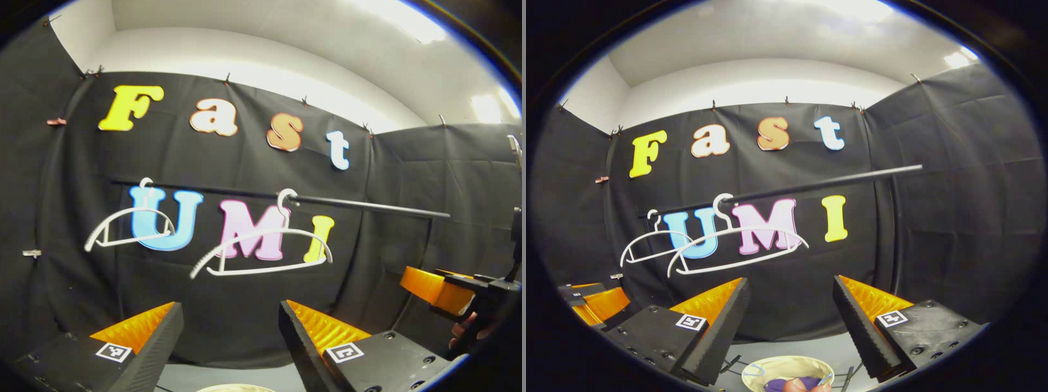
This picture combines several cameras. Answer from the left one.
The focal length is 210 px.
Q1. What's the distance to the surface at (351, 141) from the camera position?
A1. ~1276 millimetres

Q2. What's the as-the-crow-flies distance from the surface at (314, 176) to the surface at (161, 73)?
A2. ~1095 millimetres

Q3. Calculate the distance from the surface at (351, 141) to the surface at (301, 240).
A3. ~850 millimetres

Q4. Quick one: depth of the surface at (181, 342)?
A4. ~729 millimetres

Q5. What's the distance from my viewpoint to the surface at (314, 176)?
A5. ~1114 millimetres

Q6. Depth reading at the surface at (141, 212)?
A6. ~765 millimetres

